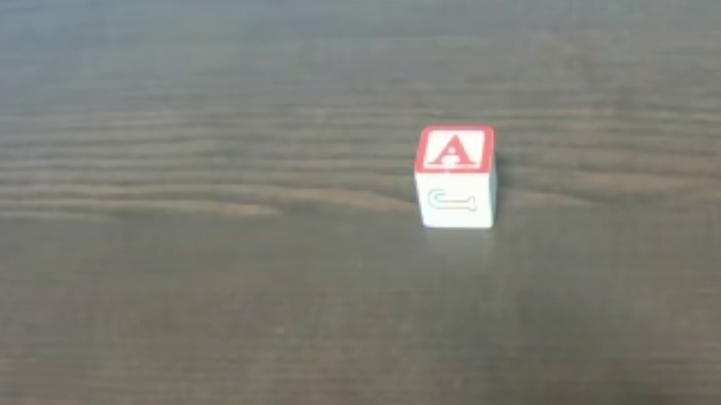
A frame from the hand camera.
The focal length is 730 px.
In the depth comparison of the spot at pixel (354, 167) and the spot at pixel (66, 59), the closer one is the spot at pixel (354, 167).
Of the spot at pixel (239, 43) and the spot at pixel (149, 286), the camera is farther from the spot at pixel (239, 43).
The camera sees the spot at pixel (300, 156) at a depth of 0.361 m.
